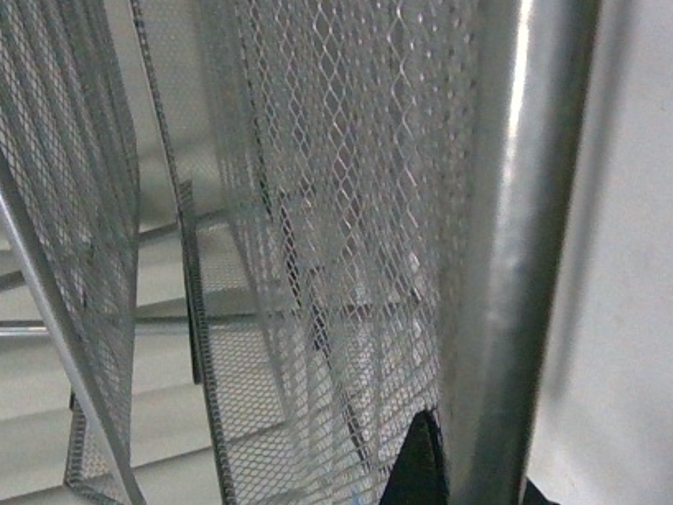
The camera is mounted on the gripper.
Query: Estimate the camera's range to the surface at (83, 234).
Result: That's 196 millimeters.
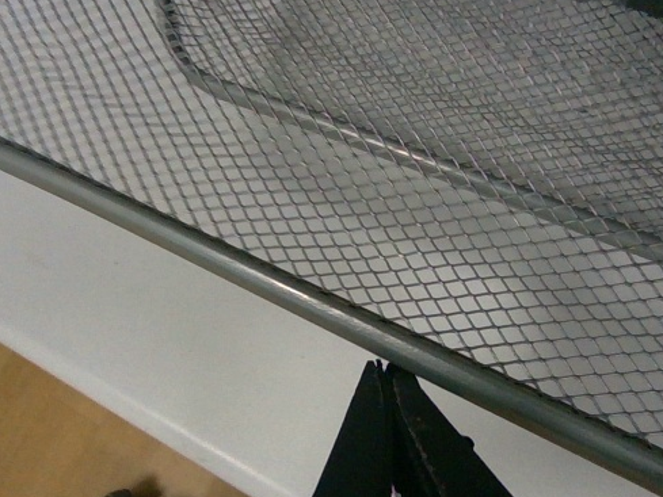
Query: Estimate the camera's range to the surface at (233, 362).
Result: That's 205 millimeters.
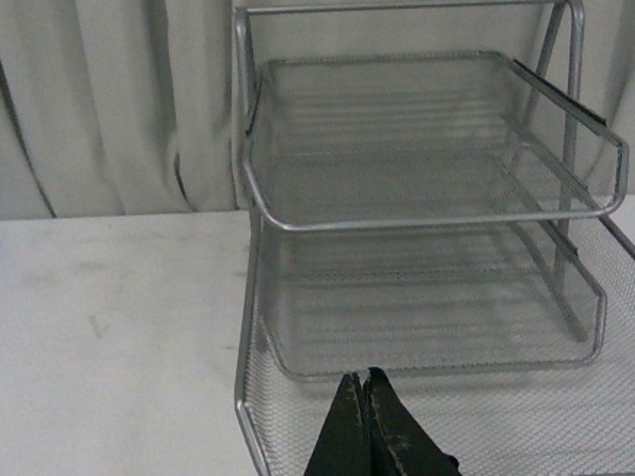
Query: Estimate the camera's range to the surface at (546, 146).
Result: That's 539 millimeters.
